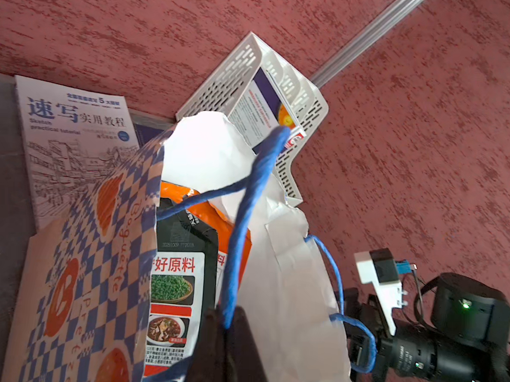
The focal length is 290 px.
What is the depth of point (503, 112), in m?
0.611
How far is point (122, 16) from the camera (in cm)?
48.9
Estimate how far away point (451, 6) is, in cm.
68.8
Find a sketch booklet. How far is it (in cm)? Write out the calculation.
Location: (74, 143)
Edge pixels: (25, 152), (136, 136)
Apparent size = √((136 - 25)² + (152 - 136)²) = 112 px
Real size ≈ 19.3 cm
Depth = focal length × real size / apparent size = 290 × 19.3 / 112 = 50.0 cm
